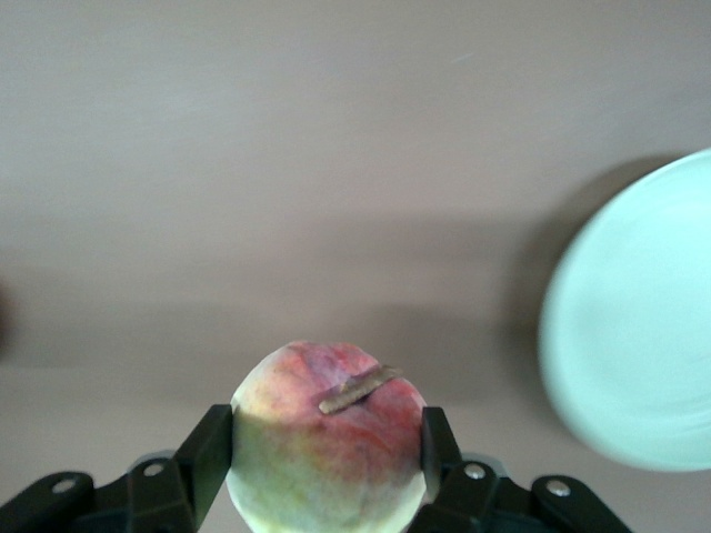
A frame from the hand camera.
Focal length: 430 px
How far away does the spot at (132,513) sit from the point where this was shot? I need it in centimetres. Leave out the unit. 9.4
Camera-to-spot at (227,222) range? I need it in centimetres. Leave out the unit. 29.1
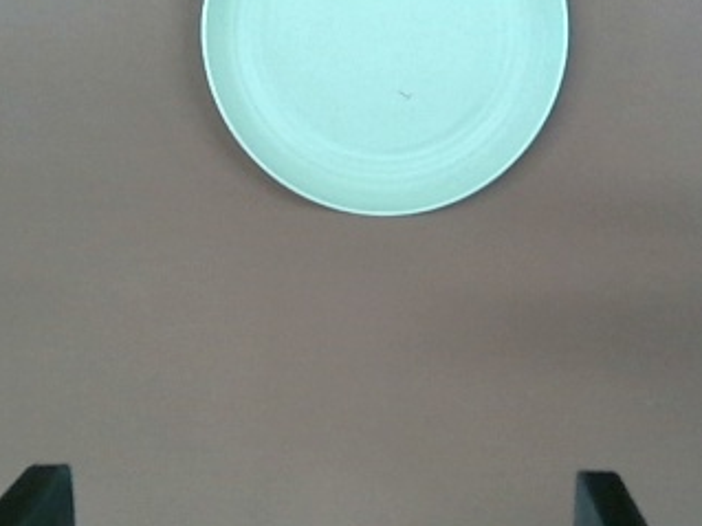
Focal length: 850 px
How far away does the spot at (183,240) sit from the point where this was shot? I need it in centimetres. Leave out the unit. 57.9
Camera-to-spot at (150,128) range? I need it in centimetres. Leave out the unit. 55.7
